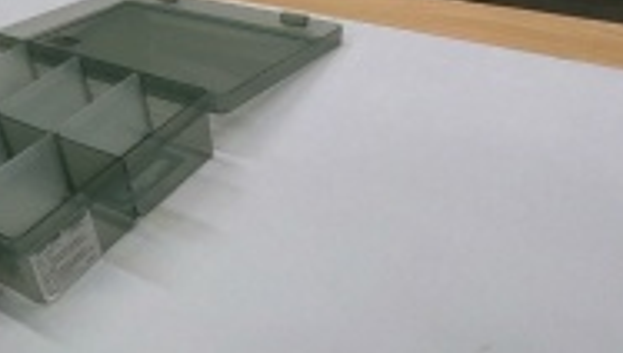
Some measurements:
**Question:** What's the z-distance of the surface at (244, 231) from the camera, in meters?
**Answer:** 0.339

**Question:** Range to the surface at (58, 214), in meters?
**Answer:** 0.301

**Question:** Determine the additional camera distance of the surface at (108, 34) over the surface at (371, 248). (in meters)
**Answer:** 0.179

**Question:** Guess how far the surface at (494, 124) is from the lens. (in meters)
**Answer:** 0.391

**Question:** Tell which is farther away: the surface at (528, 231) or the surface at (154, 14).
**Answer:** surface at (154, 14)

